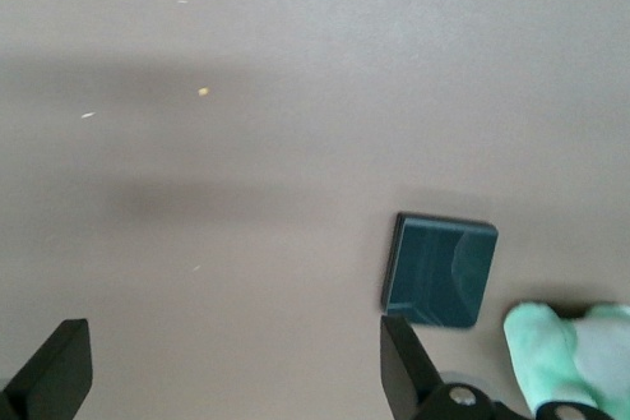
Do you know how wide the black phone is (inches)? Just the number.
2.9
Can you tell me whether the black phone or the pale green plush toy is closer to the camera?
pale green plush toy
